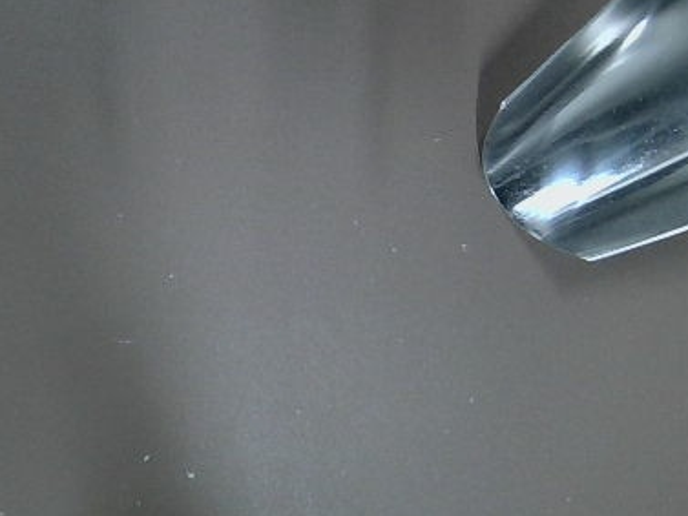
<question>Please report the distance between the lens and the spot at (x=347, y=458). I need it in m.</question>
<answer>The distance from the camera to the spot at (x=347, y=458) is 0.351 metres.</answer>
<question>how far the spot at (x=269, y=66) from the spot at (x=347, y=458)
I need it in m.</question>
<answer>The estimated distance from the spot at (x=347, y=458) to the spot at (x=269, y=66) is 0.162 metres.</answer>
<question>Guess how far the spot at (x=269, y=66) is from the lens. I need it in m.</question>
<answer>The range from the camera to the spot at (x=269, y=66) is 0.320 metres.</answer>
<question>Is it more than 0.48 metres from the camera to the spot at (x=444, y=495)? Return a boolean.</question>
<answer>false</answer>
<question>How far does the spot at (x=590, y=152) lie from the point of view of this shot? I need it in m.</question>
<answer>Seen from the camera, the spot at (x=590, y=152) lies at a depth of 0.324 metres.</answer>
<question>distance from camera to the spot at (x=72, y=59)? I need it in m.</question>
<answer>Measured from the camera, the spot at (x=72, y=59) is 0.310 metres away.</answer>
